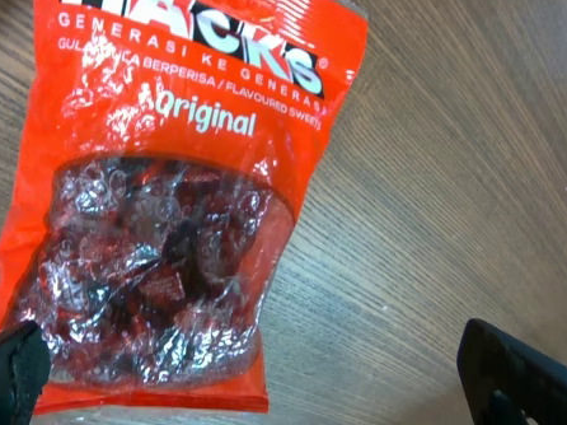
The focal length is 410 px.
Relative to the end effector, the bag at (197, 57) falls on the left.
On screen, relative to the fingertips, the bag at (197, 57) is higher.
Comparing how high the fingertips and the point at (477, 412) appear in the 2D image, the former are higher.
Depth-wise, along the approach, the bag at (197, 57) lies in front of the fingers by 48 millimeters.
